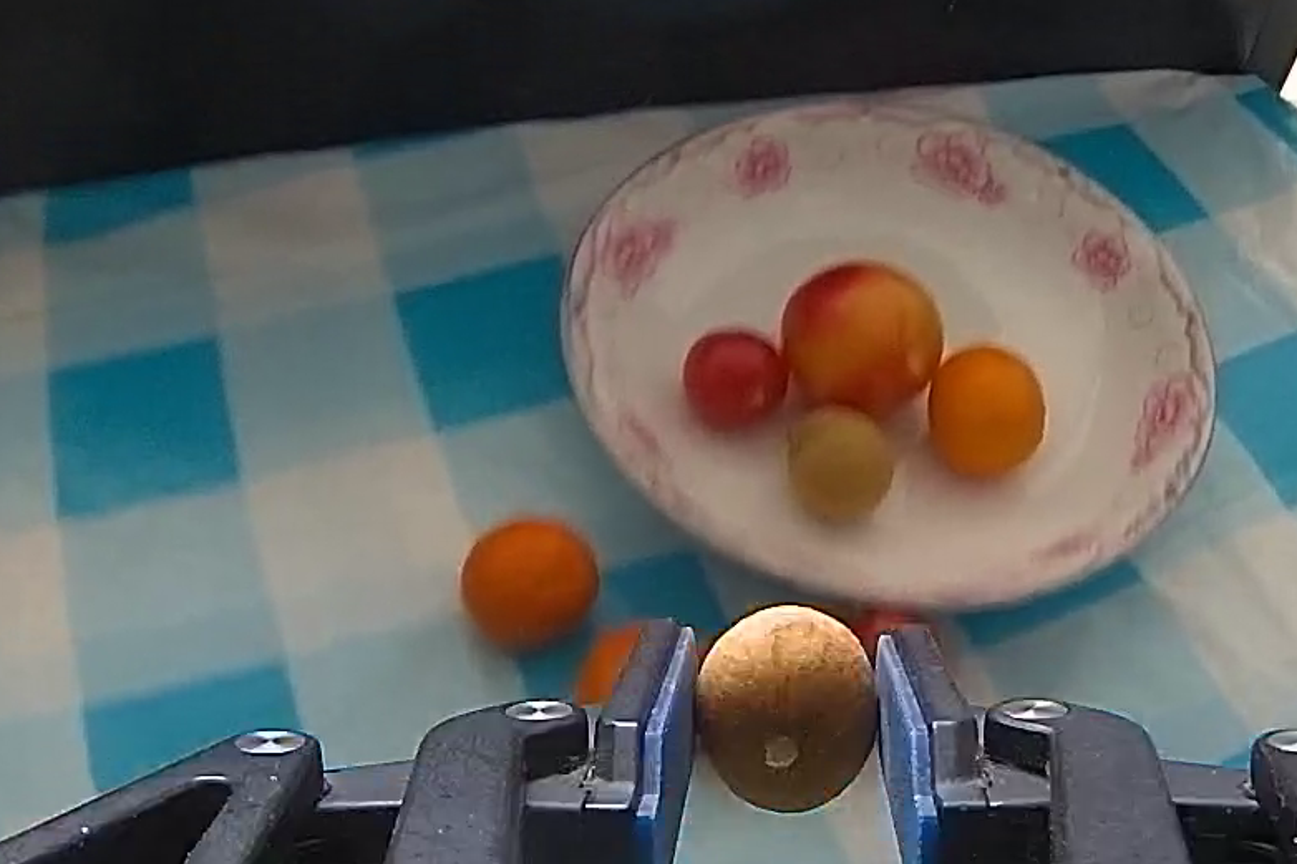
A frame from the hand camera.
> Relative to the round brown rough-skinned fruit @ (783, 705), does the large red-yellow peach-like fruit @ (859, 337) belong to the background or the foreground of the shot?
The background.
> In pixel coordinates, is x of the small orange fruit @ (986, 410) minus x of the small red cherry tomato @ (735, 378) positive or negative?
Positive.
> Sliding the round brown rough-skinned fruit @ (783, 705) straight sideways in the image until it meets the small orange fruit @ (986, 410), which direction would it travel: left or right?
Right.
